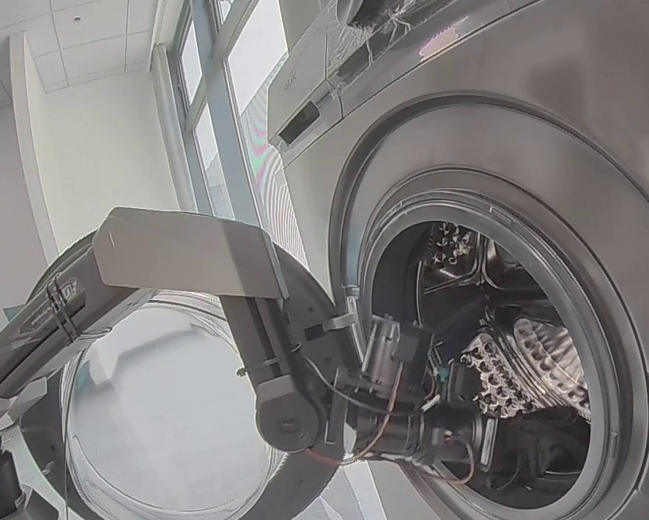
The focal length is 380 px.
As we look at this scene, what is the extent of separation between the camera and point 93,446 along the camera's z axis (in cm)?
38.6

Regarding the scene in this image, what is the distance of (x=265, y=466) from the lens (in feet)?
1.303

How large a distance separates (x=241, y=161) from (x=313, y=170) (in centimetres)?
236.1

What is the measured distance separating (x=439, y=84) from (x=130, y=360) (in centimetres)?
40.6

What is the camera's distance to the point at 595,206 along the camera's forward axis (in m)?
0.168

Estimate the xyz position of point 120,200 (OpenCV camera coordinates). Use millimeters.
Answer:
(-1933, -629, 3661)

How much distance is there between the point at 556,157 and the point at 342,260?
12.29 inches

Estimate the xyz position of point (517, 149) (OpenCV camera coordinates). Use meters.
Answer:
(0.107, -0.070, 0.208)

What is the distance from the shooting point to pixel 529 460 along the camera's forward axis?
1.120 ft

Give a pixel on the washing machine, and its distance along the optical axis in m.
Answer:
(633, 297), 0.155 m

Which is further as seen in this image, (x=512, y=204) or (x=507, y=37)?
(x=512, y=204)

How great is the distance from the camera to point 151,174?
3.828 metres

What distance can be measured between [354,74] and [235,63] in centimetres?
253.6

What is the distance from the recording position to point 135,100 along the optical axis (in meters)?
3.781

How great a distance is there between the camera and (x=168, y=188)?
12.775 feet

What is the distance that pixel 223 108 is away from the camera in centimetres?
267.8

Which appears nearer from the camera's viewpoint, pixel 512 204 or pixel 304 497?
pixel 512 204

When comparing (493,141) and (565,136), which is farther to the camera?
(493,141)
